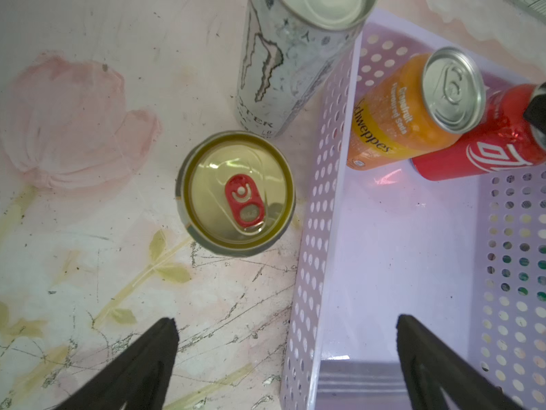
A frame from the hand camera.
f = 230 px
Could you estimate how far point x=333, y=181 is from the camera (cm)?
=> 17.3
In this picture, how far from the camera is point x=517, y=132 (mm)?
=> 166
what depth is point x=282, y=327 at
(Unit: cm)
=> 23.0
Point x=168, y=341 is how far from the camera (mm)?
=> 94
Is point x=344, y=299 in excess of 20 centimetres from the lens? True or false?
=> true
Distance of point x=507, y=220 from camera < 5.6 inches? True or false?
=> false
